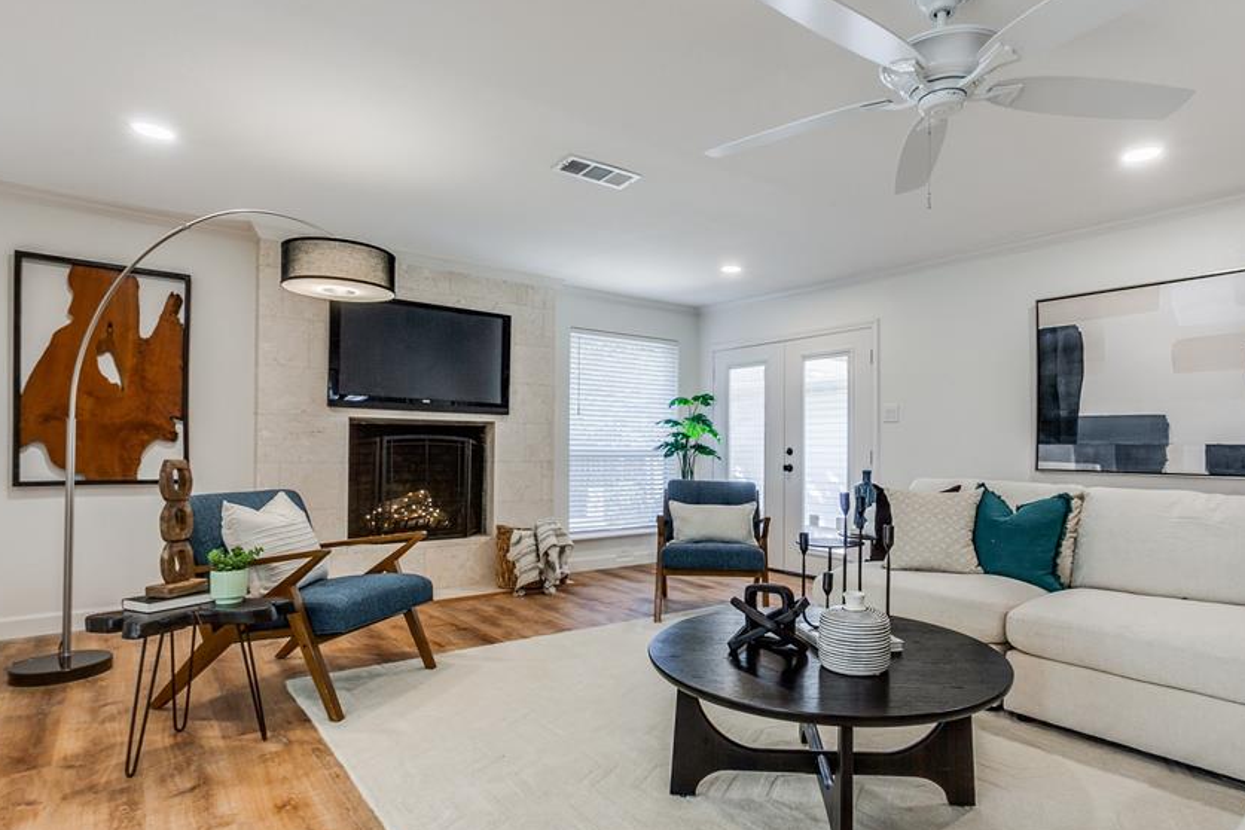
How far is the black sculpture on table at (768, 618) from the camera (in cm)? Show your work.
Endpoints: (727, 644), (809, 644)
Actual size ≈ 26.2 cm
Apparent size = 809 - 727 = 82 px
Focal length ≈ 680 px
Depth = focal length * actual size / apparent size = 680 * 26.2 / 82 = 217.3 cm
